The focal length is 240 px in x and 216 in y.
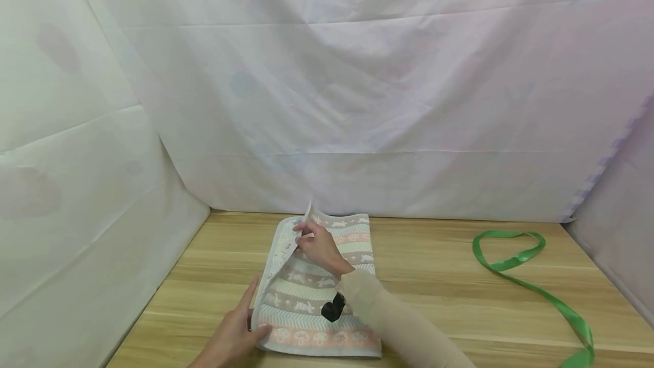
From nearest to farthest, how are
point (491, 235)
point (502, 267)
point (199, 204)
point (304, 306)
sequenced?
point (304, 306) < point (502, 267) < point (491, 235) < point (199, 204)

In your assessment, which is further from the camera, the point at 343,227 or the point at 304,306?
the point at 343,227

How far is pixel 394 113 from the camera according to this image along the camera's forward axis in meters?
0.528

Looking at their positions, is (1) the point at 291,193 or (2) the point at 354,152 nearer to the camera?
(2) the point at 354,152

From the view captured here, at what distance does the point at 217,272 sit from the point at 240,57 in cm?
53.5

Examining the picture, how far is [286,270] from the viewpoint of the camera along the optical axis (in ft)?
1.666

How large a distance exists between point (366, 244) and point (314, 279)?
0.154m

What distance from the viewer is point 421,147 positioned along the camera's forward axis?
0.564 meters

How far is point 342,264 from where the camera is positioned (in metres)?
0.433

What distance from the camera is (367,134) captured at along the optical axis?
56.0 centimetres

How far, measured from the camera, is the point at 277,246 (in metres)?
0.623

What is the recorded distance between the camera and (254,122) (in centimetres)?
55.9

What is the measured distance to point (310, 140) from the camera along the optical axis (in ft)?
1.909

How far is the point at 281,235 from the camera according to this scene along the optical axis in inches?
25.80

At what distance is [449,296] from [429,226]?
0.698 ft

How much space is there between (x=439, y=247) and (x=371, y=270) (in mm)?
194

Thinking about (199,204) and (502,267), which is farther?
(199,204)

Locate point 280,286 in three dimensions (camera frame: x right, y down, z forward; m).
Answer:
(-0.094, 0.233, 0.486)

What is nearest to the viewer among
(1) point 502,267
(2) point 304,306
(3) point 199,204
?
(2) point 304,306

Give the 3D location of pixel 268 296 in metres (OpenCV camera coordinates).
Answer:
(-0.111, 0.244, 0.461)

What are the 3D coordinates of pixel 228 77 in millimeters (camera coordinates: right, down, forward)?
(-202, -242, 493)

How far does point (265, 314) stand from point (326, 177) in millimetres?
368

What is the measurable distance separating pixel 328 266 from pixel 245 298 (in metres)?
0.159
